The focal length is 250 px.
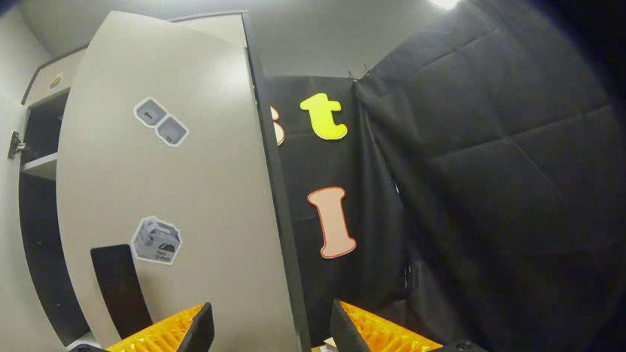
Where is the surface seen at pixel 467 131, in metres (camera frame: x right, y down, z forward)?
(0.517, -0.183, 0.663)

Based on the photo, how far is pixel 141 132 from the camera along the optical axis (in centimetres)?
21.5

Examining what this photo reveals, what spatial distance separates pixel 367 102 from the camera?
3.752ft

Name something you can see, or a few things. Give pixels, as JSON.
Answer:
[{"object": "black handle", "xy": [119, 291]}]

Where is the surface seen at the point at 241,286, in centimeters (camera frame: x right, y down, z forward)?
(-8.1, 14.8, 24.4)

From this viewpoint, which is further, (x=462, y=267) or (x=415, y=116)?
(x=415, y=116)

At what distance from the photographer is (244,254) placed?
25.8 centimetres

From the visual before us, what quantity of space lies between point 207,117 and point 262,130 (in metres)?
0.078

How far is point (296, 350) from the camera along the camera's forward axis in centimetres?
25.5

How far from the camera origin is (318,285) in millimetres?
821

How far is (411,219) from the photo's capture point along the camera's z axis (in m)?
0.972

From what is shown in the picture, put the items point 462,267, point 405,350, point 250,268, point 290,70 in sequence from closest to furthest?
point 405,350 → point 250,268 → point 462,267 → point 290,70

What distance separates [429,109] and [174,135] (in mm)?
862

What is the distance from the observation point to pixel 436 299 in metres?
0.809

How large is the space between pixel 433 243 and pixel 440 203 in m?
0.190

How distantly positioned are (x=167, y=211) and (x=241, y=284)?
0.131m

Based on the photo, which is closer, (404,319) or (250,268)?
(250,268)

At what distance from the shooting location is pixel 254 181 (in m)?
0.290
